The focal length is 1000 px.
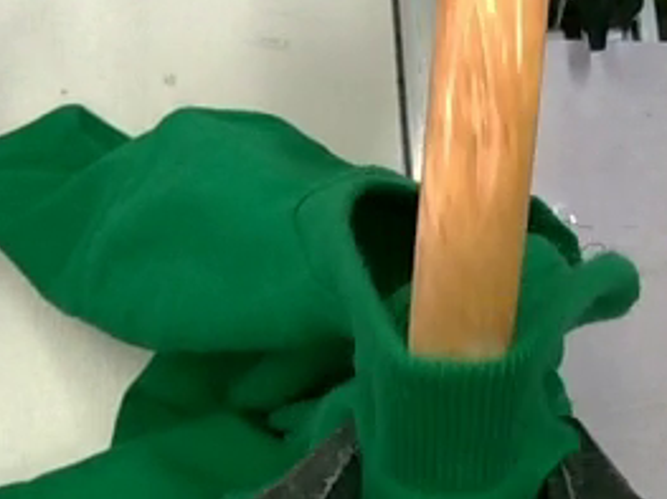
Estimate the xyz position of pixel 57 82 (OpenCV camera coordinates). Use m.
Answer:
(-0.126, -0.077, 0.496)

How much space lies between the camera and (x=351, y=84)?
1.622ft

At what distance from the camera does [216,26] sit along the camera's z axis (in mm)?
503

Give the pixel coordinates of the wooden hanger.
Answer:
(480, 39)

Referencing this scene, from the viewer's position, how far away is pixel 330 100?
1.616ft

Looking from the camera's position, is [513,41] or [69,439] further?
[69,439]

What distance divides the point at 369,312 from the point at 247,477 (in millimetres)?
309

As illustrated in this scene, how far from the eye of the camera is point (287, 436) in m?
0.42

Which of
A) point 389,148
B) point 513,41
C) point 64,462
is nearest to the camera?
point 513,41

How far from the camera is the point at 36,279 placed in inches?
17.66

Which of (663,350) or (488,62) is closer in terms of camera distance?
(488,62)

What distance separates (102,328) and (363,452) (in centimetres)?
32.4

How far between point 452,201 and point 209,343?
291 millimetres

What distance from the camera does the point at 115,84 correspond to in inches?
19.49

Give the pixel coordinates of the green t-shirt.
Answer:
(163,241)

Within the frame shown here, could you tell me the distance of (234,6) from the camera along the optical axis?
505 mm

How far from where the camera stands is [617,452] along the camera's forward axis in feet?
1.46

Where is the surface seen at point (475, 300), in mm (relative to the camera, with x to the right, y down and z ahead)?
(16, 6, 112)

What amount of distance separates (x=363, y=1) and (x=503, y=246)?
0.41 metres
